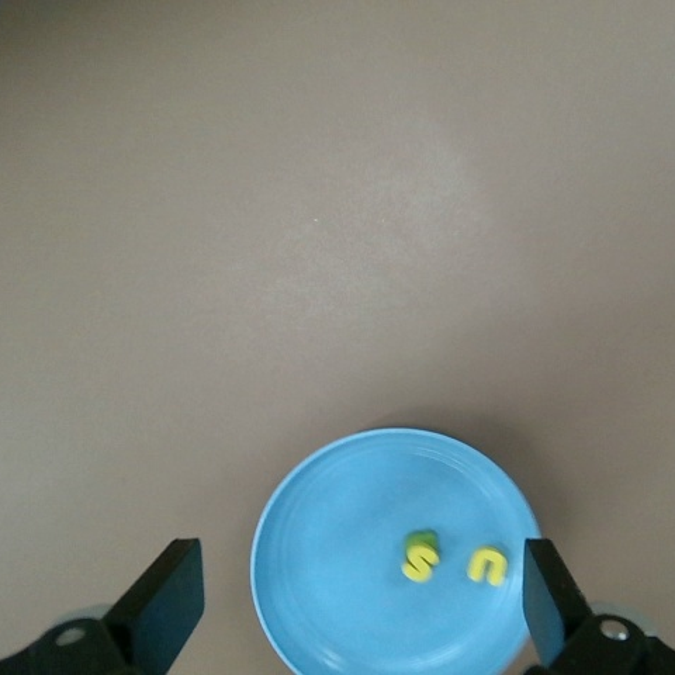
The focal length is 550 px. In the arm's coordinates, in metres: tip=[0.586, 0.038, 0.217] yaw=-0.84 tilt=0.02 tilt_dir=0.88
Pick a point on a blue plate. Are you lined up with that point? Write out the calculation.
Blue plate: pixel (341, 611)
Going straight down, the gripper lands at: (386, 409)
Gap right in the picture ≈ -0.035 m
Gap up in the picture ≈ -0.144 m
Picture right, in the arm's axes = (cos(yaw), sin(yaw)) = (cos(-0.84), sin(-0.84)) = (0.667, -0.745)
Picture up, in the arm's axes = (-sin(yaw), cos(yaw)) = (0.745, 0.667)
Move = gap right × picture right + gap up × picture up = -0.035 × (0.667, -0.745) + (-0.144) × (0.745, 0.667) = (-0.131, -0.070) m
New position = tip + move = (0.586, 0.038) + (-0.131, -0.070) = (0.455, -0.032) m
Distance to move = √((-0.131)² + (-0.070)²) = 0.149 m
Lined up (within 0.02 m)? 0.149 ≥ 0.02, so no
